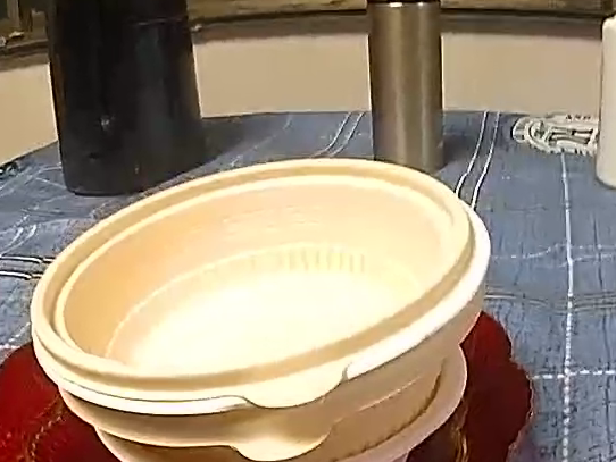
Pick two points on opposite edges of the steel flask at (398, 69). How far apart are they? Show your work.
Real size ≈ 6.3 cm
Edge pixels: (369, 71), (441, 68)
Size in pixels = √((441 − 369)² + (71 − 68)²) = 72 px
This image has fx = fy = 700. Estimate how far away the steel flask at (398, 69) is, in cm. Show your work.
Distance = focal length × real size ÷ size in pixels = 700 × 6.3 ÷ 72 = 61.2 cm
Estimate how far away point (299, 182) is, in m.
0.276
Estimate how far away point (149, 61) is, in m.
0.582
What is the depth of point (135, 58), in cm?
57.1
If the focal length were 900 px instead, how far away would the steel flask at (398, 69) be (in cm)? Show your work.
Distance = focal length × real size ÷ size in pixels = 900 × 6.3 ÷ 72 = 78.8 cm
